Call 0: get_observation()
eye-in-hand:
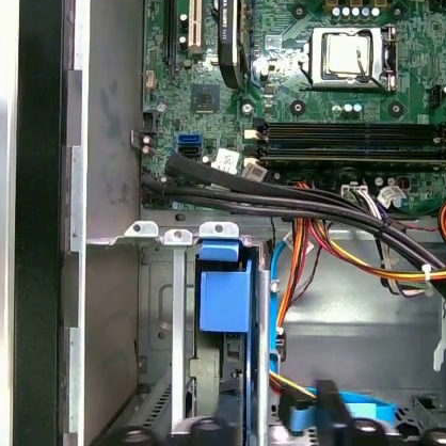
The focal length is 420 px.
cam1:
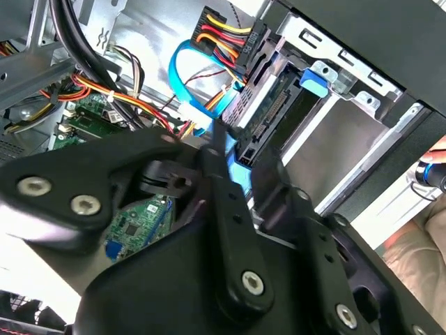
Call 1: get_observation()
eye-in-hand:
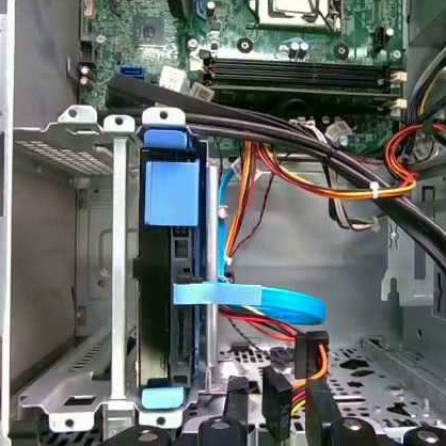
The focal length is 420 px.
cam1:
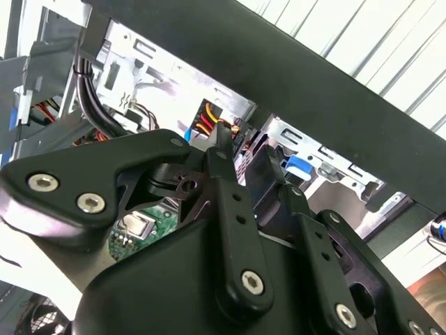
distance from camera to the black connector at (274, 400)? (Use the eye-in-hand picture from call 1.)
Its depth is about 159 millimeters.

